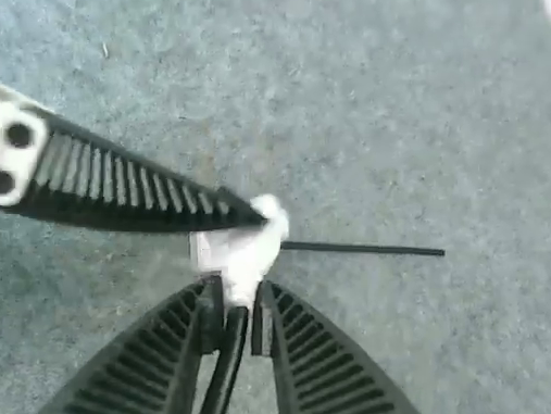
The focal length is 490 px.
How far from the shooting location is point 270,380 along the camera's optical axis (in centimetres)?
31.7

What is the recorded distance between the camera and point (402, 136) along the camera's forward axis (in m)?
0.382

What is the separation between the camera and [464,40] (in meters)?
0.417

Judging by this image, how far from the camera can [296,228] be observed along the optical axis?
0.342 m

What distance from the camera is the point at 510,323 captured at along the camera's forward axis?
37.9 cm

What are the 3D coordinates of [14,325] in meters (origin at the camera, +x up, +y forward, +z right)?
(-0.068, 0.283, -0.151)

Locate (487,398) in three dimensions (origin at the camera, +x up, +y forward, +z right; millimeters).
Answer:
(-141, 361, 156)

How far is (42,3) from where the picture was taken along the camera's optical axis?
32.2 centimetres

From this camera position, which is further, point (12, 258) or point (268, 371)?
point (268, 371)

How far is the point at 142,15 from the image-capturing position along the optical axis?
0.339 m

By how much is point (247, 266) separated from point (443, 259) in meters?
0.273

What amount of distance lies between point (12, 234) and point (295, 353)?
24.9 centimetres

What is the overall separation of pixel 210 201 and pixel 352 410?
0.062 meters

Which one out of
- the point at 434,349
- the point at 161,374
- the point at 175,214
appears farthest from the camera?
the point at 434,349

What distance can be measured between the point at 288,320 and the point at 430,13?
0.372 meters

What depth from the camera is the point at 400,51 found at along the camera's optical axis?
396 millimetres

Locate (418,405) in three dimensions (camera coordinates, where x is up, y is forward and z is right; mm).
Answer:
(-140, 345, 101)

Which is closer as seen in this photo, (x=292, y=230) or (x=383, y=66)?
(x=292, y=230)

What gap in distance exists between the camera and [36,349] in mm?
284

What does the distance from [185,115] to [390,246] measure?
0.572 feet

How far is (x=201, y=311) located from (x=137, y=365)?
23 millimetres

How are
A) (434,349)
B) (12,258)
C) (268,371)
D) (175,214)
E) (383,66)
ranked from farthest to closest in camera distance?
(383,66), (434,349), (268,371), (12,258), (175,214)

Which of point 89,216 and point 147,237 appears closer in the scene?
point 89,216
